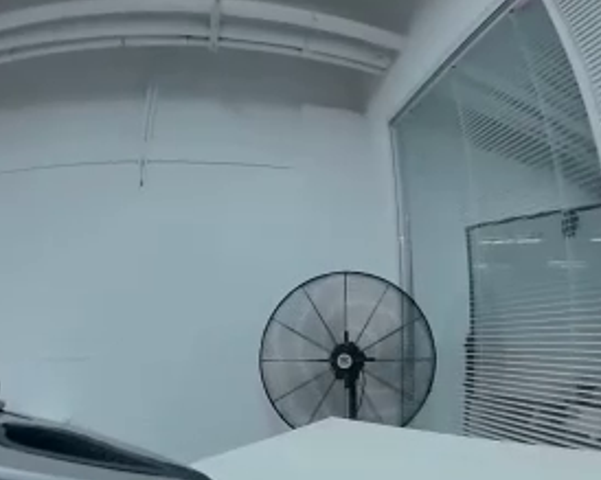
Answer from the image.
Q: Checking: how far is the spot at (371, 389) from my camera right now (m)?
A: Its depth is about 1.33 m.
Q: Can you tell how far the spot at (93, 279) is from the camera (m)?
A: That's 1.57 m.
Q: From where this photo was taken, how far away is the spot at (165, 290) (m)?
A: It's about 1.65 m away.
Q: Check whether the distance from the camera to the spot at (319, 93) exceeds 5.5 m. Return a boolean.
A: False
